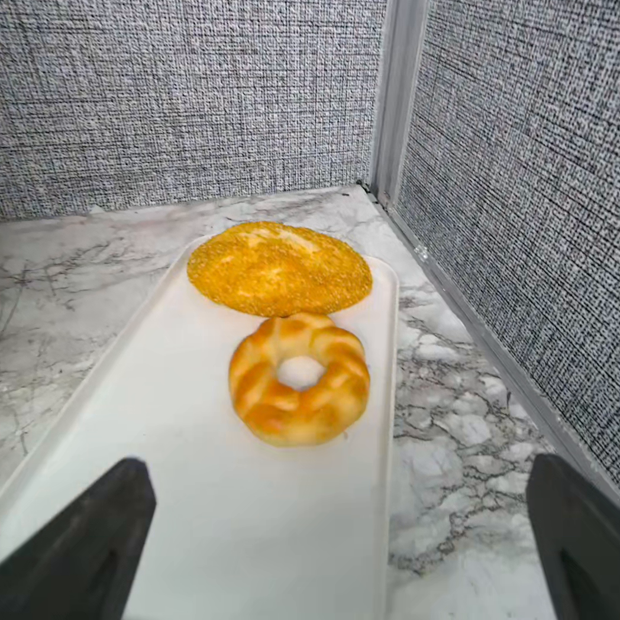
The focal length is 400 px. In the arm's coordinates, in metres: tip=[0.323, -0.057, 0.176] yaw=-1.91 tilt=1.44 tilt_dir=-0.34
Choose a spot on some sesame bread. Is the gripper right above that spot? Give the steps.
Sesame bread: pixel (277, 275)
Spot straight below the gripper: below the image
Gap right in the image ≈ -0.050 m
Gap up in the image ≈ 0.218 m
Image right, in the arm's axes = (cos(yaw), sin(yaw)) = (cos(-1.91), sin(-1.91)) = (-0.333, -0.943)
Image up, in the arm's axes = (-sin(yaw), cos(yaw)) = (0.943, -0.333)
Move = gap right × image right + gap up × image up = -0.050 × (-0.333, -0.943) + 0.218 × (0.943, -0.333) = (0.222, -0.025) m
Goal = tip + move = (0.323, -0.057) + (0.222, -0.025) = (0.545, -0.082) m
Distance to move = √(0.222² + (-0.025)²) = 0.223 m
Lined up (within 0.02 m)? 0.223 ≥ 0.02, so no
